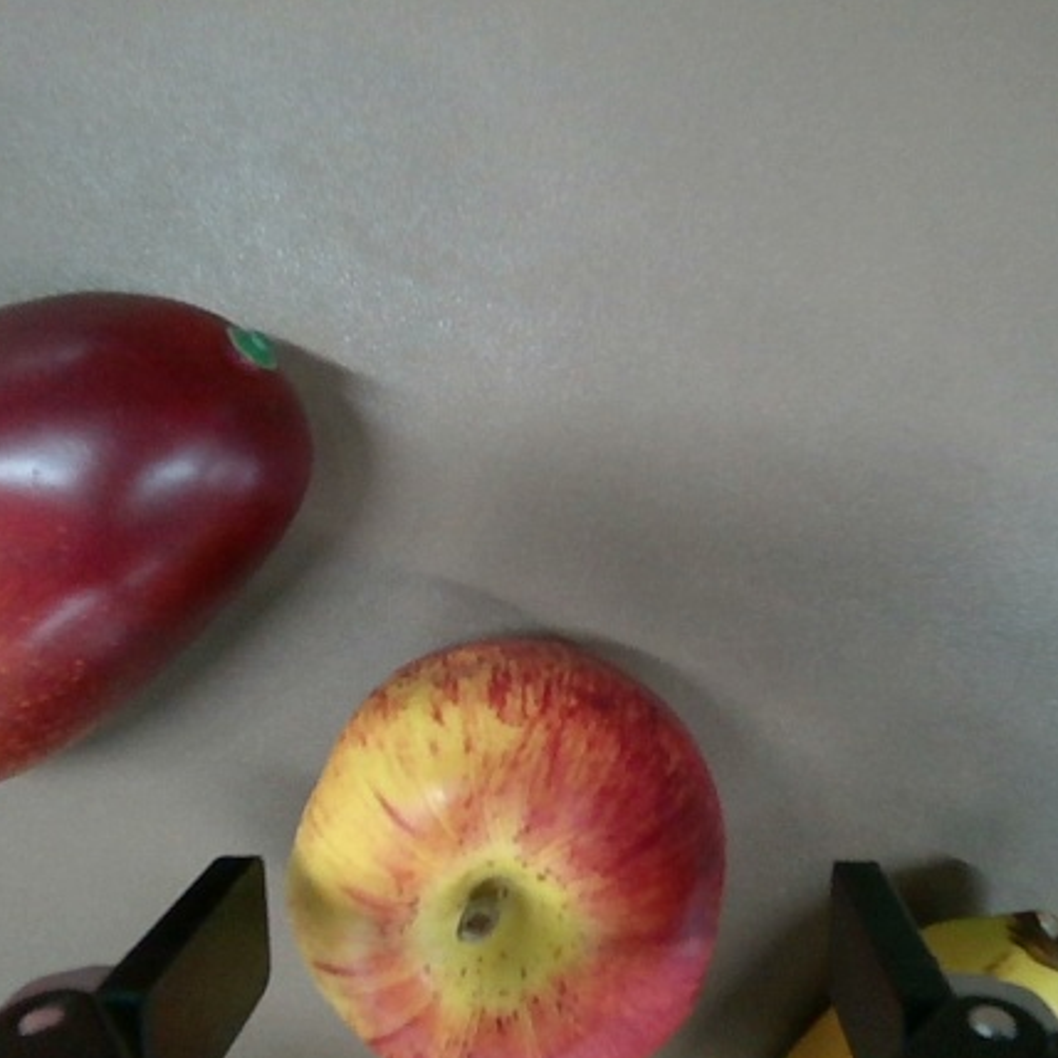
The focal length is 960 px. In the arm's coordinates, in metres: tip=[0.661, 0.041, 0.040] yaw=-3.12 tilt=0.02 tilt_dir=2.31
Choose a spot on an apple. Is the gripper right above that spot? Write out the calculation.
Apple: at (507, 866)
Going straight down, the gripper lands at: (548, 914)
Error right in the image ≈ -0.006 m
Error up in the image ≈ 0.016 m
Image right, in the arm's axes = (cos(yaw), sin(yaw)) = (cos(-3.12), sin(-3.12)) = (-1.000, -0.022)
Image up, in the arm's axes = (-sin(yaw), cos(yaw)) = (0.022, -1.000)
Move = error right · image right + error up · image up = -0.006 · (-1.000, -0.022) + 0.016 · (0.022, -1.000) = (0.006, -0.016) m
Target = tip + move = (0.661, 0.041) + (0.006, -0.016) = (0.667, 0.025) m
Distance to move = √(0.006² + (-0.016)²) = 0.017 m
Lined up (within 0.02 m)? 0.017 < 0.02, so yes
